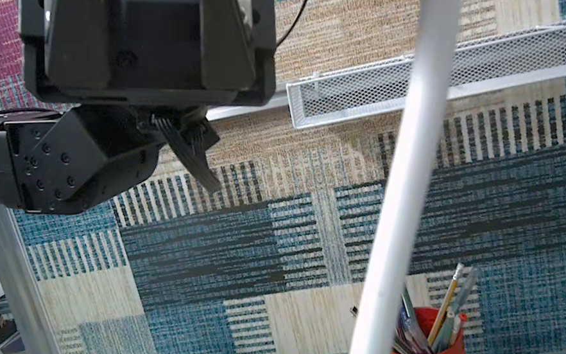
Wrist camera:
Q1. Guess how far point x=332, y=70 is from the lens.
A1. about 59.1 centimeters

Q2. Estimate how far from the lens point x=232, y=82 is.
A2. about 17.0 centimeters

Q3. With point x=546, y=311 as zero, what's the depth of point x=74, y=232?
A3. about 12.7 centimeters

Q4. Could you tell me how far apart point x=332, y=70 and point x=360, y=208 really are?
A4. about 18.9 centimeters

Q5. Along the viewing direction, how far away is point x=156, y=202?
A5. about 69.5 centimeters

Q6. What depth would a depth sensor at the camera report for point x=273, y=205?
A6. about 65.8 centimeters

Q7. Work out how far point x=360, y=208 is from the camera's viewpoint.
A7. about 63.1 centimeters

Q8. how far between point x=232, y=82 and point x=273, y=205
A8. about 49.4 centimeters

